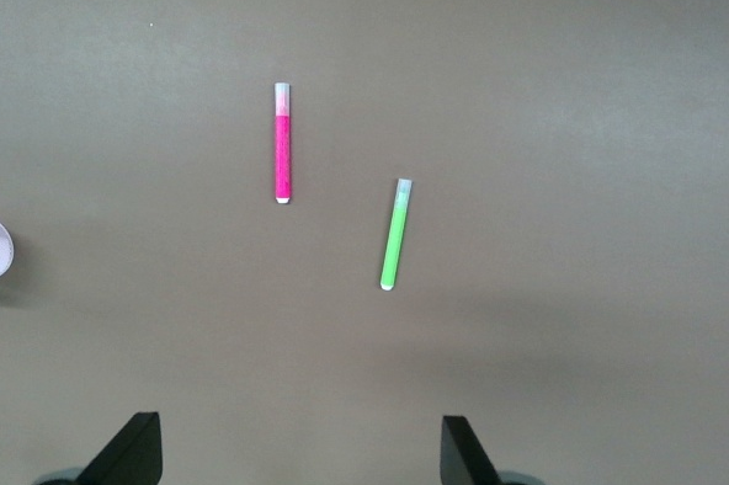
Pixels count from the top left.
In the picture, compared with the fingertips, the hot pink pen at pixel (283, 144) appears higher.
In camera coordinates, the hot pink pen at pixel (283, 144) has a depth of 21.1 inches.
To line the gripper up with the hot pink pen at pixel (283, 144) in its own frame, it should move 1.8 inches left and 5.5 inches up.
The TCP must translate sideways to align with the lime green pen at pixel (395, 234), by 3.2 inches right.
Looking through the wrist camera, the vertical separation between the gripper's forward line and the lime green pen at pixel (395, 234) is 1.5 inches up.
